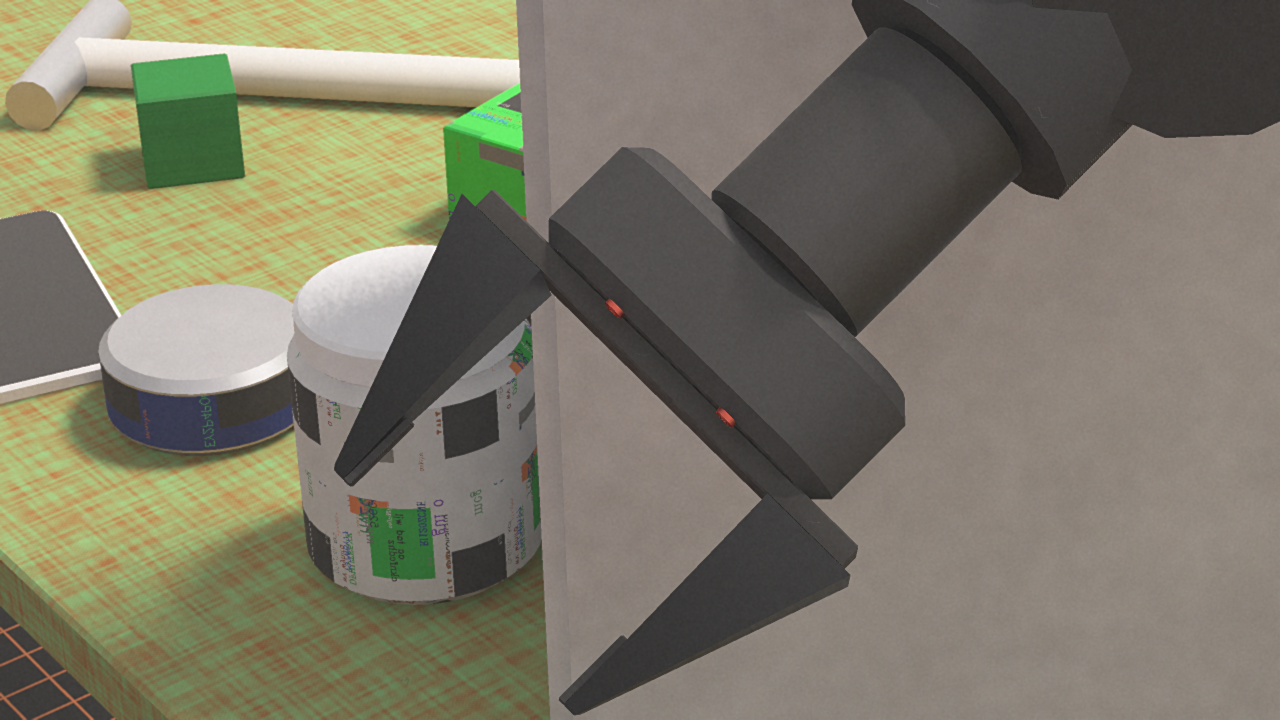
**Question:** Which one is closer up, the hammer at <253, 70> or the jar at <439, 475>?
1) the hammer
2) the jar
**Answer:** 2

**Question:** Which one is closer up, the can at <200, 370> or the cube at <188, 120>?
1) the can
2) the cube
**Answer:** 1

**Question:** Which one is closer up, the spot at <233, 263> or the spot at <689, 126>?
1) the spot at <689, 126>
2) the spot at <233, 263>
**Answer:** 1

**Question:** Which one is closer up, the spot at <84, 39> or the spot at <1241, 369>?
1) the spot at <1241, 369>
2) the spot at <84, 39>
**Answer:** 1

